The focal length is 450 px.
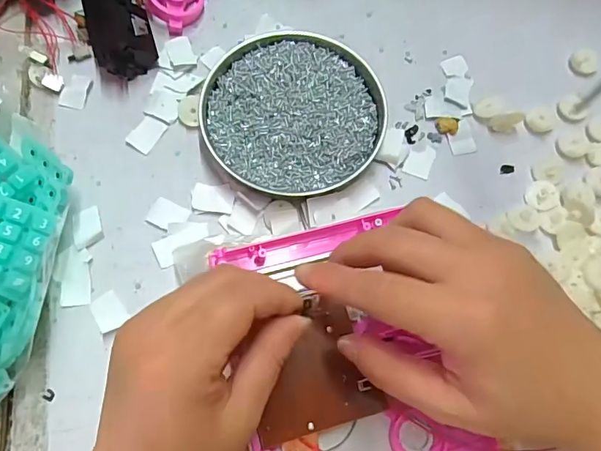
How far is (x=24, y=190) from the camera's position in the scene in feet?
0.970

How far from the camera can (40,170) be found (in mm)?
296

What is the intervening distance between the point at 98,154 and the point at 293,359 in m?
0.214

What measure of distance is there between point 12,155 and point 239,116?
0.156m

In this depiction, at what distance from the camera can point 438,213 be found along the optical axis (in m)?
0.221

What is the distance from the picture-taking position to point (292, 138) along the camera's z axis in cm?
33.7

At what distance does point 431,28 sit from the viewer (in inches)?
15.39

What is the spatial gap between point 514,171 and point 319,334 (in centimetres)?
20.9

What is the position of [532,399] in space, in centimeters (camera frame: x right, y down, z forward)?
(9.0, 6.8, 17.8)

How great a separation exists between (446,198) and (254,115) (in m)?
0.160

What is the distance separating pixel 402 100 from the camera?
373 mm

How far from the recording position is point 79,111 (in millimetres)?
351

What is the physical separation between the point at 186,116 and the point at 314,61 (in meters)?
0.109

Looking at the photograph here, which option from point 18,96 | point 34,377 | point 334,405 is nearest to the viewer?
point 334,405

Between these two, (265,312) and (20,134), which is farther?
(20,134)

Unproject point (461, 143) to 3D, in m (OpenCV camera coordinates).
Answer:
(0.127, -0.065, 0.361)

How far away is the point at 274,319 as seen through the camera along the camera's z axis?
21.6cm

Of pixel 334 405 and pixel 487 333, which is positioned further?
pixel 334 405

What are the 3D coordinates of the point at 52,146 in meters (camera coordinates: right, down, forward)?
(-0.190, -0.061, 0.341)

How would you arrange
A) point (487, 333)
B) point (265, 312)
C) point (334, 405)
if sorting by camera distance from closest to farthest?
point (487, 333), point (265, 312), point (334, 405)

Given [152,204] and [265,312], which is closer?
[265,312]

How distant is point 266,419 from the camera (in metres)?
0.252

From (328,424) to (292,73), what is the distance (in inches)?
9.78
